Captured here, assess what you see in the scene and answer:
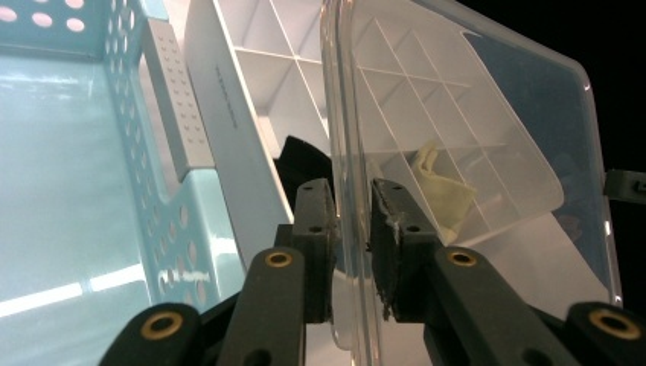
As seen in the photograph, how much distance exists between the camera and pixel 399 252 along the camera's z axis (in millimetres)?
76

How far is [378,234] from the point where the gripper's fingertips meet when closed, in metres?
0.027

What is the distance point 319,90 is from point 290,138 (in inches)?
4.40

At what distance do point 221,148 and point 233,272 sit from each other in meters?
0.109

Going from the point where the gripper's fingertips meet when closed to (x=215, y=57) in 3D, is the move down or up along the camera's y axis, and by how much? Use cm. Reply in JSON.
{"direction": "up", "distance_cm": 8.0}

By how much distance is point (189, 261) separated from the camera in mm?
125

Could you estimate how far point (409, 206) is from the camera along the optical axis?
8.7 centimetres

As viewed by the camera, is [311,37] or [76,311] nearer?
[76,311]

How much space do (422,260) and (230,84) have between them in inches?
5.59

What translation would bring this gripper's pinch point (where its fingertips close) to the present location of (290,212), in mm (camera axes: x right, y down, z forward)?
(-23, 5, 23)

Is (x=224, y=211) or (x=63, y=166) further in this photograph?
(x=63, y=166)

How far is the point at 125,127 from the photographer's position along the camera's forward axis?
0.185 meters

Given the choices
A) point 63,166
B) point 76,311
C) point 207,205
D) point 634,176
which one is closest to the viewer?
point 207,205

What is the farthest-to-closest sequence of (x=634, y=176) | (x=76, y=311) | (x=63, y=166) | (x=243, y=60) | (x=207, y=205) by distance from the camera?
(x=634, y=176)
(x=243, y=60)
(x=63, y=166)
(x=76, y=311)
(x=207, y=205)

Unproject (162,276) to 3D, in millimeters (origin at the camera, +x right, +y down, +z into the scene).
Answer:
(-76, 44, 155)

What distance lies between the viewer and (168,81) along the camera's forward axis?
13.6 centimetres

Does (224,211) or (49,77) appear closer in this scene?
(224,211)

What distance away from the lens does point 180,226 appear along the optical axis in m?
0.131

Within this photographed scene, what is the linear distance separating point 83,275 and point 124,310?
0.026 meters

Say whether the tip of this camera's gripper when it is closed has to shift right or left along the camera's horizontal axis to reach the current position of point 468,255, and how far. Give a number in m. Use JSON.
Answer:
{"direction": "right", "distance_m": 0.022}

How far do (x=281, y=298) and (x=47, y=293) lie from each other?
149 millimetres

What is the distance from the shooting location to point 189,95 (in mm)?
139

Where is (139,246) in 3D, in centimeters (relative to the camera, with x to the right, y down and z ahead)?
(-9.8, 3.4, 17.6)

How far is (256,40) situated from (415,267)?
9.75 inches

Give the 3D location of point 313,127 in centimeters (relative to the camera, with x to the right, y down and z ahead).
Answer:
(-0.7, -3.8, 22.6)

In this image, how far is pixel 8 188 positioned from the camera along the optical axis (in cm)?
15.8

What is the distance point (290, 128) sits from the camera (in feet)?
0.810
